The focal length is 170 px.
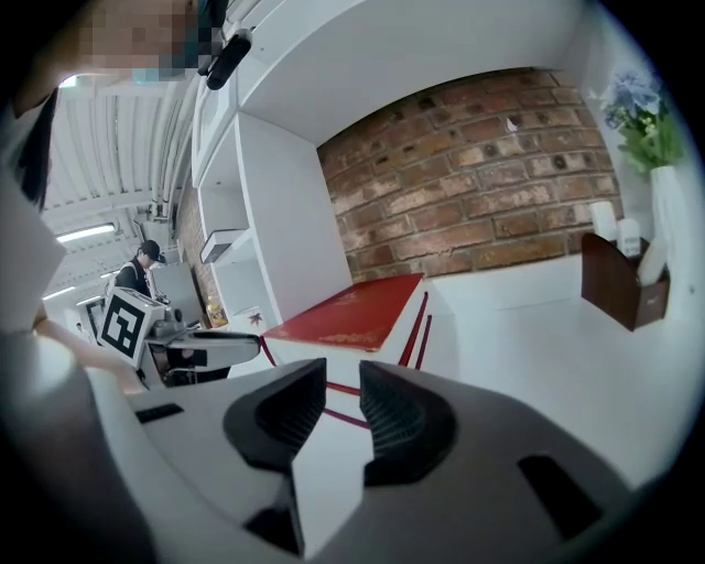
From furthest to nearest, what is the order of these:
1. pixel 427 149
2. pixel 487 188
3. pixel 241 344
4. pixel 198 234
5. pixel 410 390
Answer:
1. pixel 198 234
2. pixel 427 149
3. pixel 487 188
4. pixel 241 344
5. pixel 410 390

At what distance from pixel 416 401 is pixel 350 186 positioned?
0.505 m

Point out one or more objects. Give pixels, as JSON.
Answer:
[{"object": "book", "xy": [353, 313]}]

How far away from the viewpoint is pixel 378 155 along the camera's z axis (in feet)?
1.239

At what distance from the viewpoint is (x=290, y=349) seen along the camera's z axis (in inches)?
6.97

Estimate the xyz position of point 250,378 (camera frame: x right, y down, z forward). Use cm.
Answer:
(-4.6, 4.7, 6.9)

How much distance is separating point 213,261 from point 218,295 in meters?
1.354

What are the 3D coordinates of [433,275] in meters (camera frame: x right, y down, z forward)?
(0.222, -0.016, 0.391)

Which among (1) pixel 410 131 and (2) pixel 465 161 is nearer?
(2) pixel 465 161

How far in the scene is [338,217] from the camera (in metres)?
0.493

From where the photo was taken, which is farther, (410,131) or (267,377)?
(410,131)

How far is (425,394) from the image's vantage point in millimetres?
63

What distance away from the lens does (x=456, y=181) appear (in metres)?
0.305

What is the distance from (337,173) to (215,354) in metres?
0.522

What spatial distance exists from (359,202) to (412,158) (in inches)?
7.12

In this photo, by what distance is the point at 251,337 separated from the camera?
19.2cm

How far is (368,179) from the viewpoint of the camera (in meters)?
0.411

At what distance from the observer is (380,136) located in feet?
1.168
